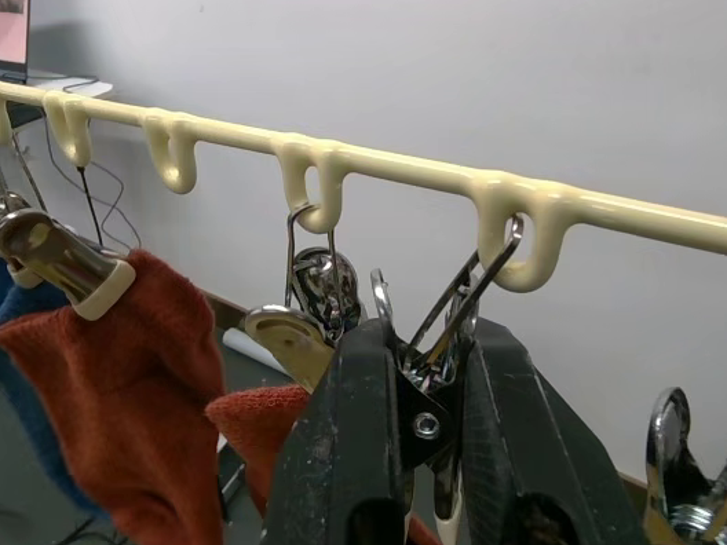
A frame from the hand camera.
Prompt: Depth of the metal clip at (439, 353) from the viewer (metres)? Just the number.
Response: 0.090

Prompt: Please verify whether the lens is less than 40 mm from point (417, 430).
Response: no

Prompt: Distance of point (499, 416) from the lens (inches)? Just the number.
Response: 2.8

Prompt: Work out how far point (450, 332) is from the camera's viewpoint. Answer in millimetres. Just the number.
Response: 89

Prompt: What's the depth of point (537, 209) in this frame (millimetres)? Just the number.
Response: 92

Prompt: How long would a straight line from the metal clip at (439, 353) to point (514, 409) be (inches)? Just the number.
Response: 0.8

